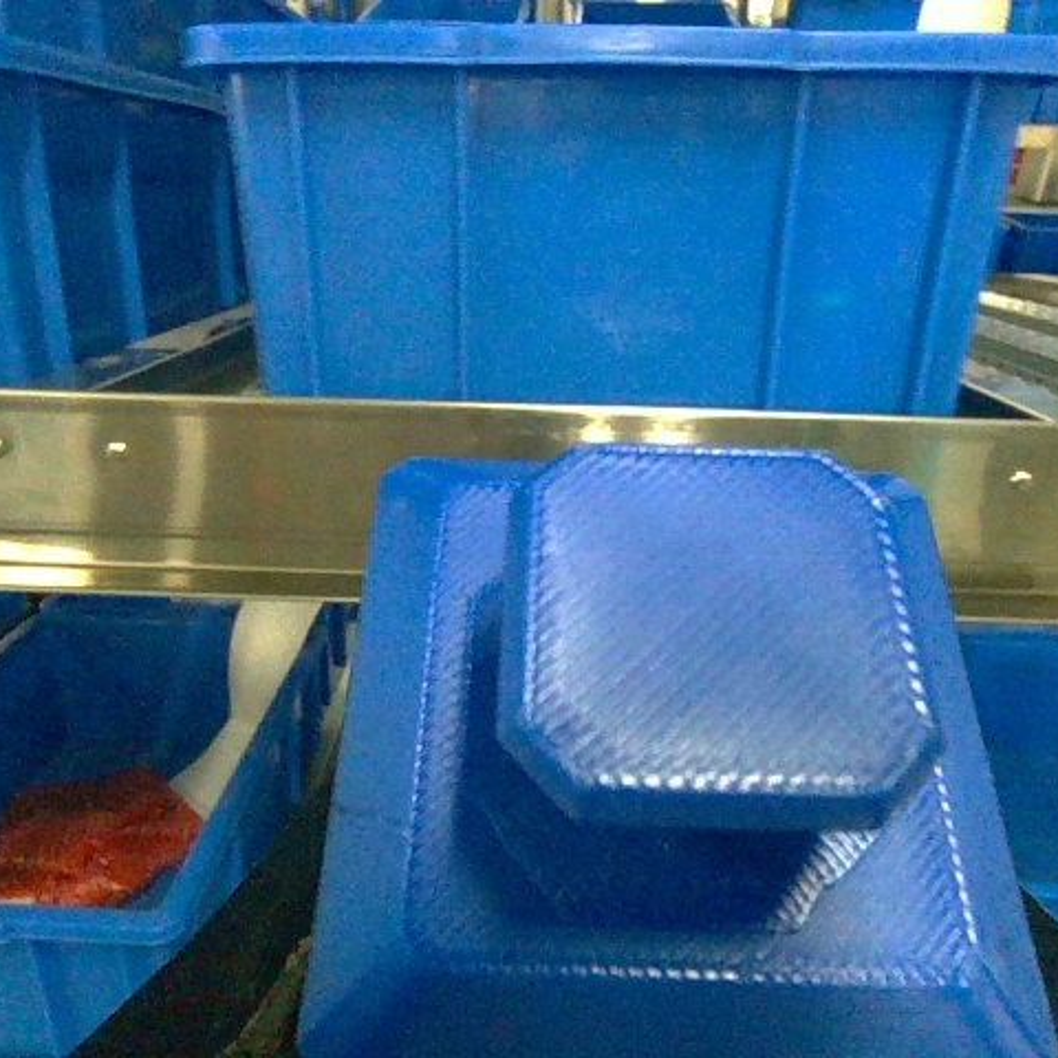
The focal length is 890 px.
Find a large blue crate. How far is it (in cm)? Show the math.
Location: (635, 214)
Opposite edges: (243, 205), (992, 225)
Apparent size = √((992 − 243)² + (225 − 205)²) = 749 px
Actual size ≈ 31.2 cm
Depth = focal length × actual size / apparent size = 890 × 31.2 / 749 = 37.1 cm
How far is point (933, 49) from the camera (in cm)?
33.3
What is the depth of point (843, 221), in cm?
36.6
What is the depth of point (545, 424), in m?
0.374
